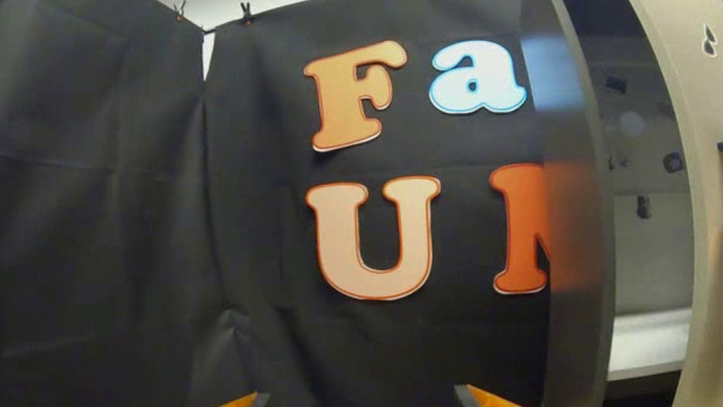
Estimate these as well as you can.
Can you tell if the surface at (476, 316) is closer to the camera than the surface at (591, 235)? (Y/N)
N

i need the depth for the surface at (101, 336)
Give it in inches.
The depth is 21.8 in.

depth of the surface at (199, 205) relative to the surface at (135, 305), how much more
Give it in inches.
by 9.2 in

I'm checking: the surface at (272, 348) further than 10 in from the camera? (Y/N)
Y

